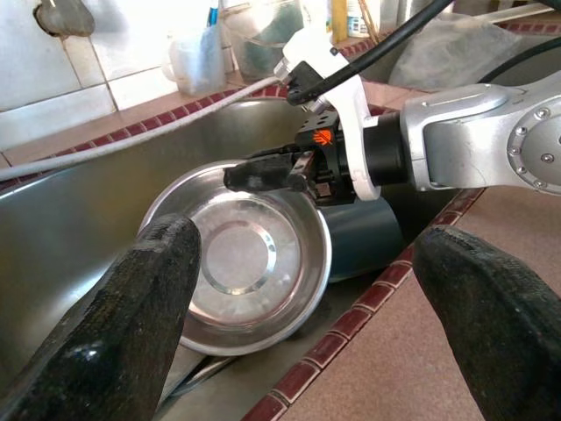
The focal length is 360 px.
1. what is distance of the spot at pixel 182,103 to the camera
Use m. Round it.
Depth: 0.45 metres.
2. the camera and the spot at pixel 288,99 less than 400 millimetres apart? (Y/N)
Y
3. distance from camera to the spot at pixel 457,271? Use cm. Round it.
Estimated at 8 centimetres.
